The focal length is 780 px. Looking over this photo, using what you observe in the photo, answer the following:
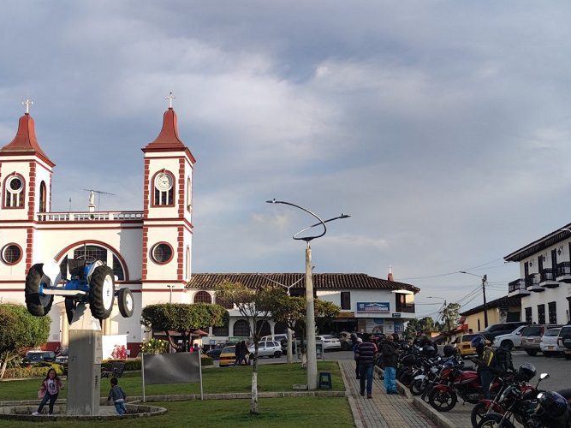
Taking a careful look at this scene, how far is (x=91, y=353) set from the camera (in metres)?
17.8

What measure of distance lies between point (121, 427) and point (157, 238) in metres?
45.1

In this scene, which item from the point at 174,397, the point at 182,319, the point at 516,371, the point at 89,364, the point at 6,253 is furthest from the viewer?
the point at 6,253

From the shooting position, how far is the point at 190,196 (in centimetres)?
6357

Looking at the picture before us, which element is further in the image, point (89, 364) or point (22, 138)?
point (22, 138)

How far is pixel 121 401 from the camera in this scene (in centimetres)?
1749

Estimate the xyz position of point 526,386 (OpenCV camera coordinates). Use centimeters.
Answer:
(404, 290, 1300)

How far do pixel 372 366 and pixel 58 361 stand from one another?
102 feet

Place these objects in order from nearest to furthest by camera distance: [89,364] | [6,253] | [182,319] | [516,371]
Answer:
[516,371]
[89,364]
[182,319]
[6,253]

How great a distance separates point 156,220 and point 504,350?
4710 cm

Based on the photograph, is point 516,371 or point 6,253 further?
point 6,253

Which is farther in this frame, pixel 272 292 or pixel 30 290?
pixel 272 292

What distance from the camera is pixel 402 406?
18.6 metres

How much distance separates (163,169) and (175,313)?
17.7m

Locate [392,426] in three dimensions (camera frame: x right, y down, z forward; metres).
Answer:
(2.02, 4.02, 14.66)

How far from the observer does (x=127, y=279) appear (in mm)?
60191

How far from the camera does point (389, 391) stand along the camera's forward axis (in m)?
21.7

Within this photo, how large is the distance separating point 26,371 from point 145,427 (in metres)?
25.4

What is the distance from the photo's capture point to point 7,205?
61.2m

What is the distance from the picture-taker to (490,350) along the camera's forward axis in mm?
15659

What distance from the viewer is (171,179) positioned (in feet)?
200

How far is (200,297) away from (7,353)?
29592mm

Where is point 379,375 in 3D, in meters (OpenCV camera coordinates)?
(3.60, 6.18, 29.69)
